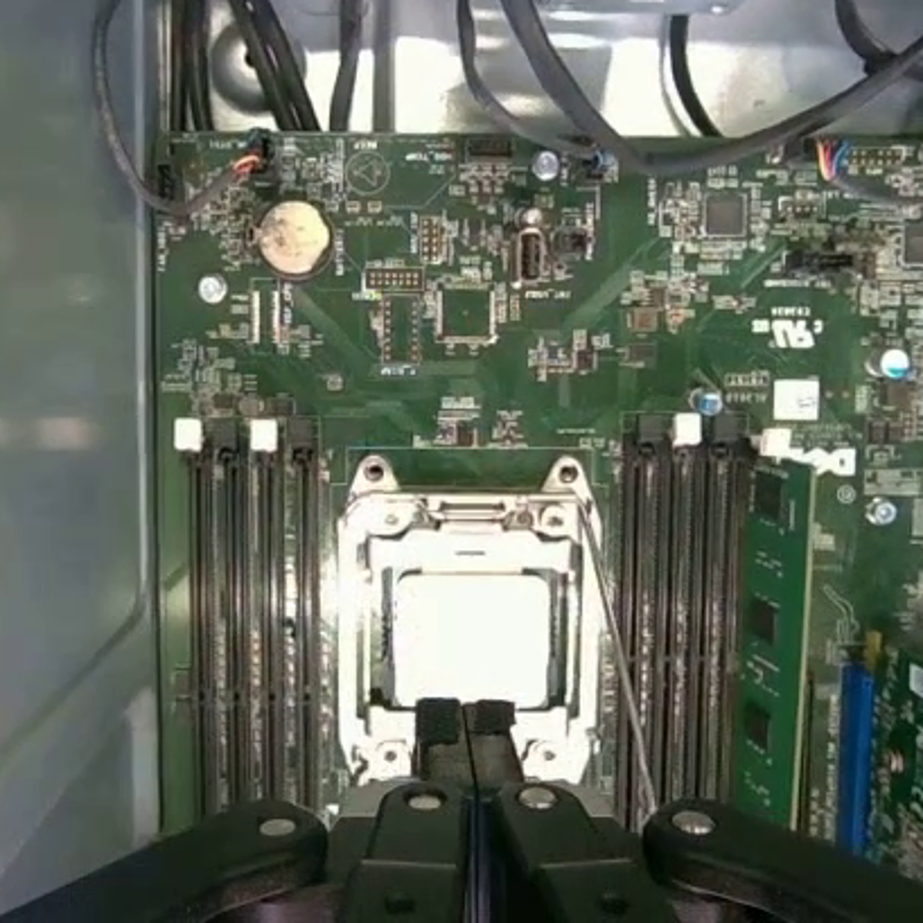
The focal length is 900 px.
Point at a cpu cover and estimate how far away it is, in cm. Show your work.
Location: (371, 628)
Endpoints: (337, 619), (612, 619)
Size in the image = 612 − 337 = 275 px
True size ≈ 8.0 cm
Distance = focal length × true size ÷ size in the image = 900 × 8.0 ÷ 275 = 26.2 cm
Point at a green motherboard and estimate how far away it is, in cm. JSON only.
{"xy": [463, 312], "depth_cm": 25.6}
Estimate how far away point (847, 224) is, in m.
0.26
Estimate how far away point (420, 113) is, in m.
0.27
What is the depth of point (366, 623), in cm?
25.6
